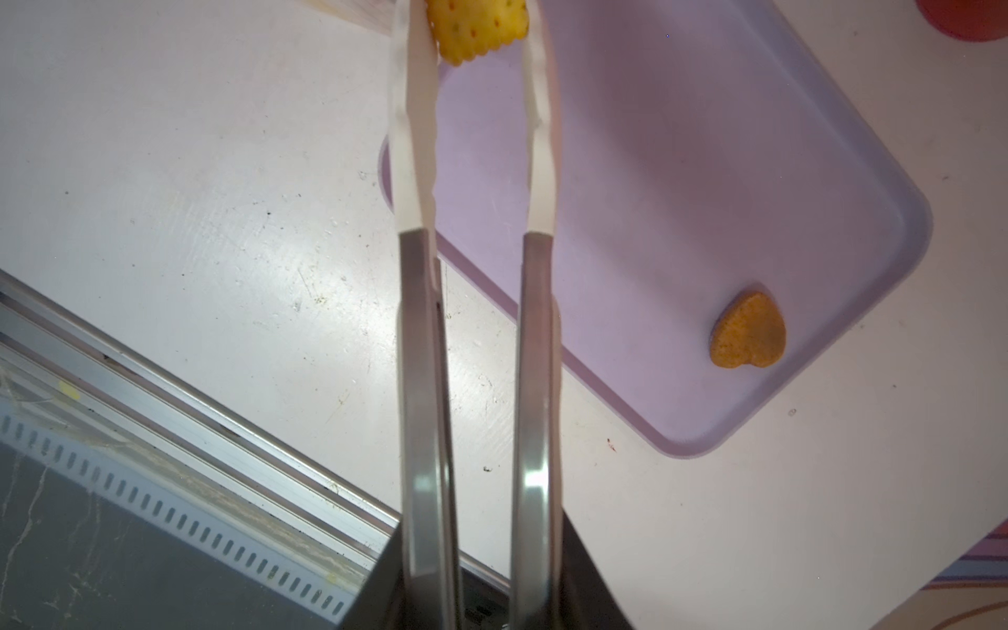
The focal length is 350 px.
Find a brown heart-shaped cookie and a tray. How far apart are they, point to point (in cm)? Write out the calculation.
Brown heart-shaped cookie: pixel (751, 335), depth: about 24.8 cm
Tray: pixel (733, 182), depth: about 23.4 cm
Offset across the image: about 9.8 cm
Depth offset = 24.8 - 23.4 = 1.4 cm
Total distance = sqrt(offset across the image^2 + depth offset^2) = sqrt(9.8^2 + 1.4^2) = 9.9 cm
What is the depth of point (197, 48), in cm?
22.0
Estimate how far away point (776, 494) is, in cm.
29.2
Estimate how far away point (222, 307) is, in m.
0.260
